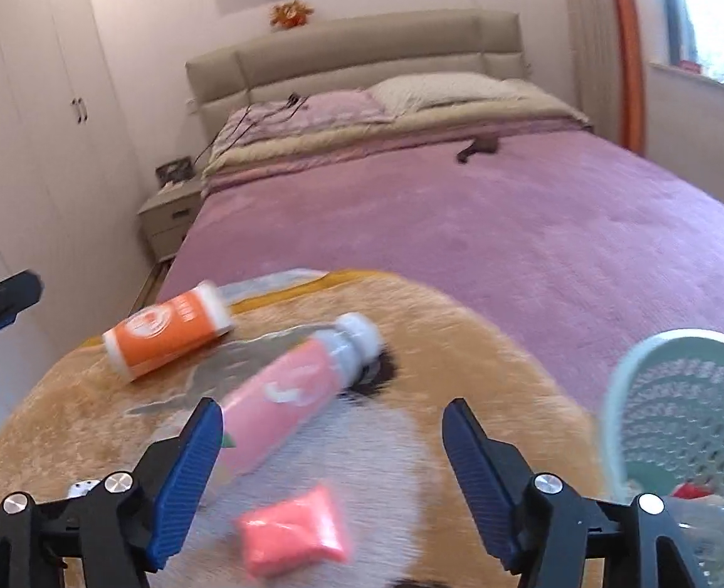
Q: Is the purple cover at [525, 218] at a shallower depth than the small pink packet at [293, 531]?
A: No
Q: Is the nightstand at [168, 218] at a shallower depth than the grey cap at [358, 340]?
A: No
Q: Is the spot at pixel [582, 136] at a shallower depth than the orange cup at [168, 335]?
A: No
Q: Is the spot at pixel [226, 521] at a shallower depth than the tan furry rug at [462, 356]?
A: Yes
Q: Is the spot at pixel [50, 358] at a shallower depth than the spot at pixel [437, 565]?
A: No
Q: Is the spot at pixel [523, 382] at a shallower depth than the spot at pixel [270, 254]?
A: Yes
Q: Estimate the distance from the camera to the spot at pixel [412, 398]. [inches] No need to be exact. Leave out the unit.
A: 10
